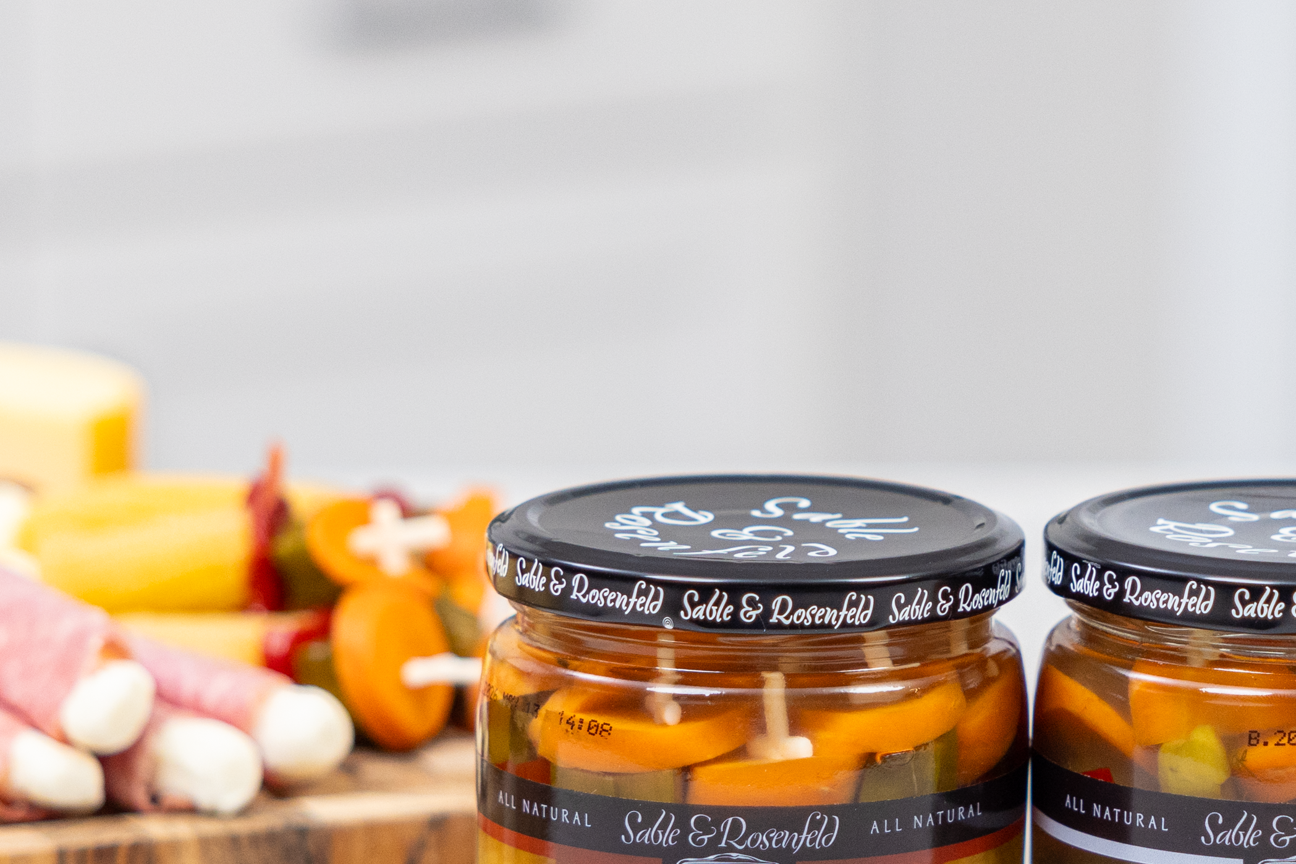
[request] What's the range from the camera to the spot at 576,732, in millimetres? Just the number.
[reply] 759
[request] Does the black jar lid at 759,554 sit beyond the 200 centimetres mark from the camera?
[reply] no
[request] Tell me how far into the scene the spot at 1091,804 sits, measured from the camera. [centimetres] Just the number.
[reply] 77.1
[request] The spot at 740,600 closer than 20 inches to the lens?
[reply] no
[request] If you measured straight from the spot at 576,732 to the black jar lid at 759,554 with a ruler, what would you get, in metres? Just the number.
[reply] 0.037
